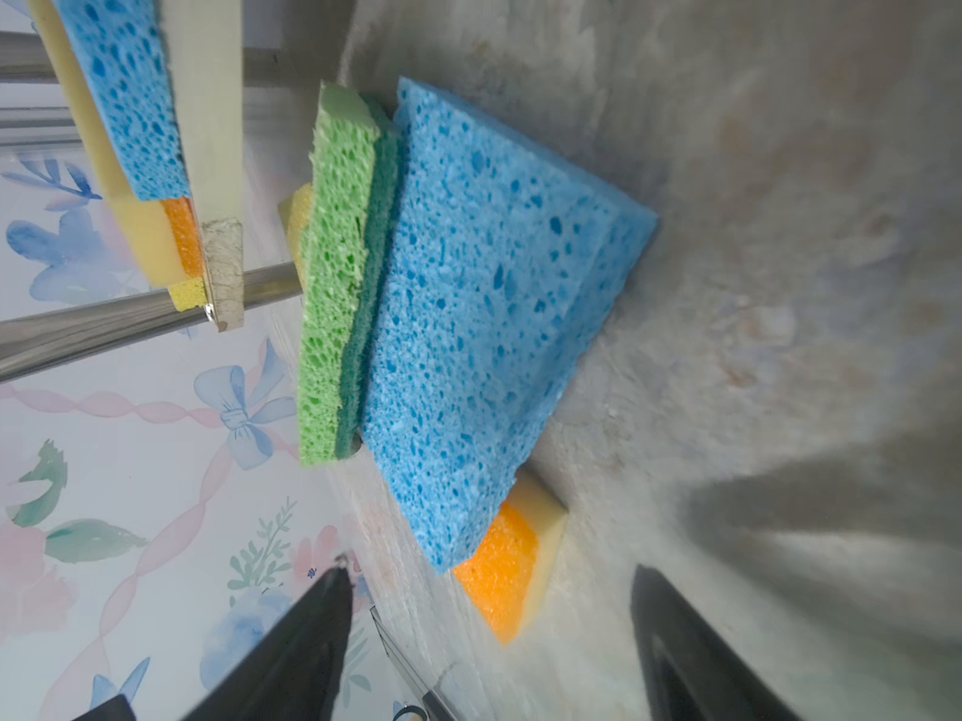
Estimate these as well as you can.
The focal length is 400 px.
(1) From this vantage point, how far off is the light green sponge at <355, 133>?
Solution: Roughly 4.0 inches from the viewpoint.
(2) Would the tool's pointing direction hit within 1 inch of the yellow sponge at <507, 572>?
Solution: No.
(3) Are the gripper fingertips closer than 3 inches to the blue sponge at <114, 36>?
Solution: No.
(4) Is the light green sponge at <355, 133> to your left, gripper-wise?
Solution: Yes.
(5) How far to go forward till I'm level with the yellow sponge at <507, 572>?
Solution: 1.3 inches along the approach axis.
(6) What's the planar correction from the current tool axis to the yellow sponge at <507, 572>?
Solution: The gripper should go 0.3 inches right and 1.5 inches down.
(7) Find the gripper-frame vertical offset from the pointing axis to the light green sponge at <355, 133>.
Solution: It's 3.5 inches up.
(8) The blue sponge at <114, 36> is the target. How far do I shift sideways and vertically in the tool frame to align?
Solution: To line the gripper up with the blue sponge at <114, 36> in its own frame, it should move 2.8 inches left and 4.1 inches up.
